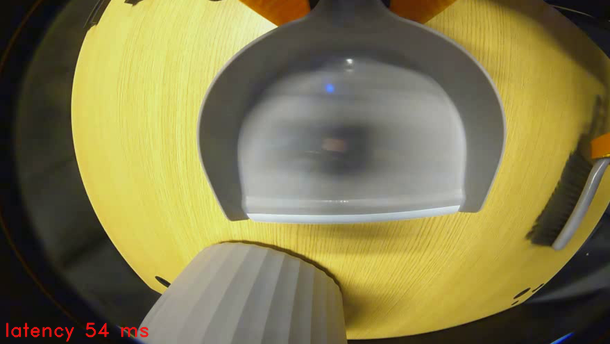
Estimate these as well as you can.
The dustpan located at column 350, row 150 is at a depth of 15 cm.
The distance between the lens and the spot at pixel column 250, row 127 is 16 cm.
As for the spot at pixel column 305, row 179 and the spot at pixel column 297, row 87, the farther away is the spot at pixel column 305, row 179.
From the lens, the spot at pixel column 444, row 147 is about 14 cm away.
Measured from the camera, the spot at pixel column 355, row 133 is 15 cm away.
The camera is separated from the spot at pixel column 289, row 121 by 15 cm.
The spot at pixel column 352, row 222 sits 16 cm from the camera.
